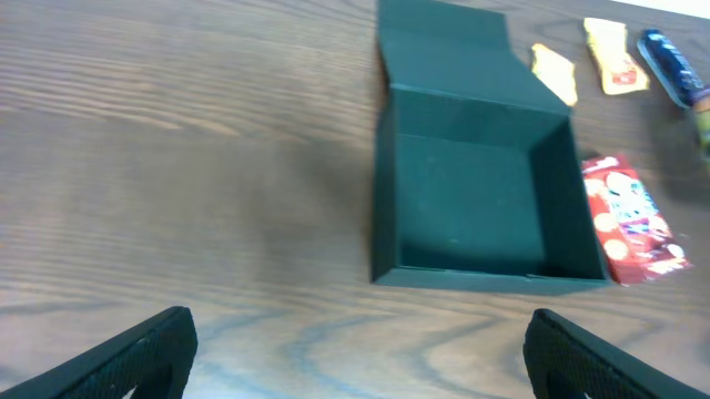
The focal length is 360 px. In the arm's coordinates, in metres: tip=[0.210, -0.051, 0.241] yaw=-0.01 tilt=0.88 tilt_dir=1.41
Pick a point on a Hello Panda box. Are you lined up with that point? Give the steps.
Hello Panda box: at (645, 254)
Spot straight below the gripper: (304, 347)
Error right in the image ≈ 0.346 m
Error up in the image ≈ 0.094 m
Image right, in the arm's axes = (cos(yaw), sin(yaw)) = (cos(-0.01), sin(-0.01)) = (1.000, -0.010)
Image up, in the arm's axes = (-sin(yaw), cos(yaw)) = (0.010, 1.000)
Move = error right × image right + error up × image up = 0.346 × (1.000, -0.010) + 0.094 × (0.010, 1.000) = (0.347, 0.091) m
New position = tip + move = (0.210, -0.051) + (0.347, 0.091) = (0.557, 0.040) m
Length of the move = √(0.347² + 0.091²) = 0.359 m
Lined up (within 0.02 m)? 0.359 ≥ 0.02, so no
